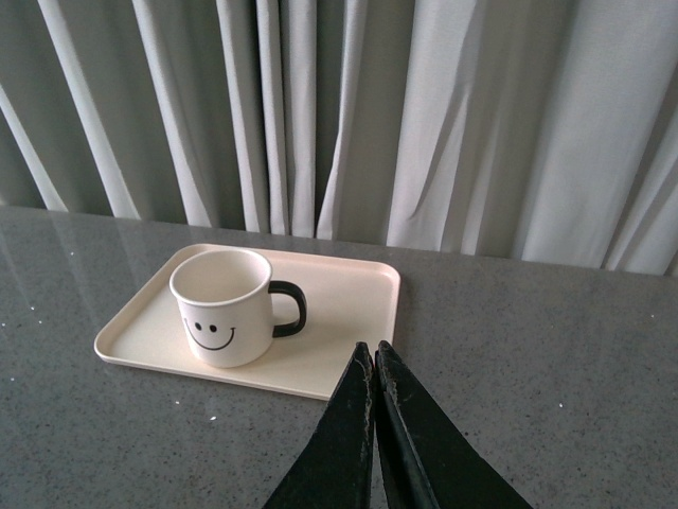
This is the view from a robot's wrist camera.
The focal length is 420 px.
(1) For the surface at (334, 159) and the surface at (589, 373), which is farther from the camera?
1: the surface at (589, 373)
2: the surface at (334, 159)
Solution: 2
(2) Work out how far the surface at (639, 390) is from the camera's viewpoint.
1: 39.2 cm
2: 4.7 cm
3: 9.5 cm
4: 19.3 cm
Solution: 1
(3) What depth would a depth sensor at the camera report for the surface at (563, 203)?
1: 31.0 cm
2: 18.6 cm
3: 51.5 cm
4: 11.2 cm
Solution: 3
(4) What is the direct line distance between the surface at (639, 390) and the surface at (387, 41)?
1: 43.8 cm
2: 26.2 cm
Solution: 1
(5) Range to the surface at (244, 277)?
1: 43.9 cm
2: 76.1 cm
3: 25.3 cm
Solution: 1
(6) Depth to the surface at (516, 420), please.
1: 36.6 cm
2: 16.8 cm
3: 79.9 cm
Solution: 1
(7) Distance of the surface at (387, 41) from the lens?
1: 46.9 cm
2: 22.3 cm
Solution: 1
